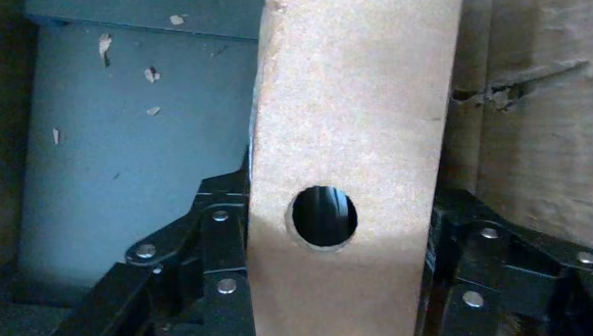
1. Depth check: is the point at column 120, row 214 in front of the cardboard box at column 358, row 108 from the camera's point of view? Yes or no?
No
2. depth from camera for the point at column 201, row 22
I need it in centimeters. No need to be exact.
That's 24 centimeters.
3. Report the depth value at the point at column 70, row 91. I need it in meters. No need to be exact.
About 0.25 meters.
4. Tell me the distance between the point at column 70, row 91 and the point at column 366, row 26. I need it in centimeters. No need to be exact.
Approximately 20 centimeters.
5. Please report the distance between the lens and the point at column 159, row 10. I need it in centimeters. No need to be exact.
23 centimeters or so.
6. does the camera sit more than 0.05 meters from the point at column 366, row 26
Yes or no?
Yes
